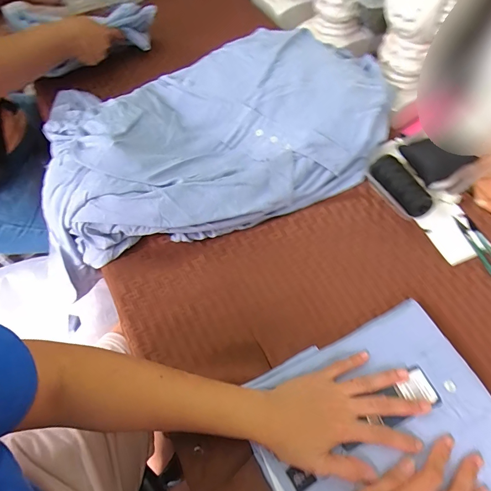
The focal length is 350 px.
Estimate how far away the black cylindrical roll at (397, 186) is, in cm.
51.7
